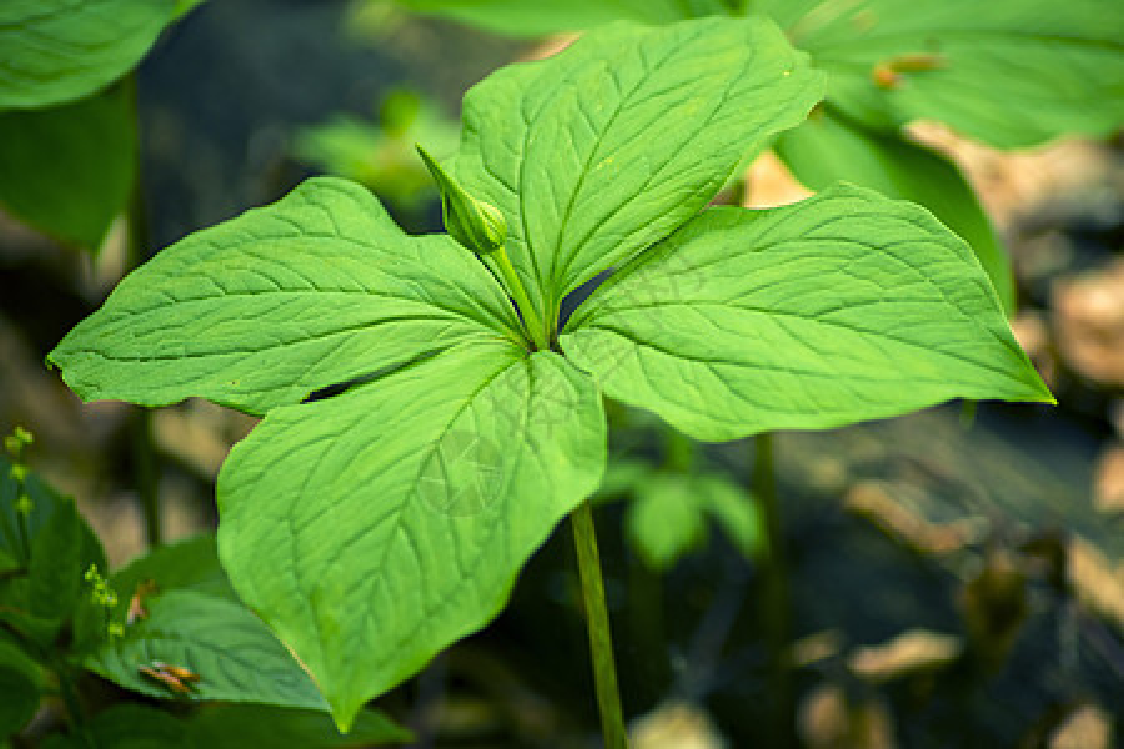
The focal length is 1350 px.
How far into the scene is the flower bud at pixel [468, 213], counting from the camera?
Approximately 22.3 cm
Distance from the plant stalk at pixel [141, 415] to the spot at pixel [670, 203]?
Approximately 20.3 cm
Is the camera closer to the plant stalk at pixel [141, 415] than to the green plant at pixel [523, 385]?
No
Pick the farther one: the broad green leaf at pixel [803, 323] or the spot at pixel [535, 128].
The spot at pixel [535, 128]
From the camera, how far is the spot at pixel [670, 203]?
Approximately 24.0 cm
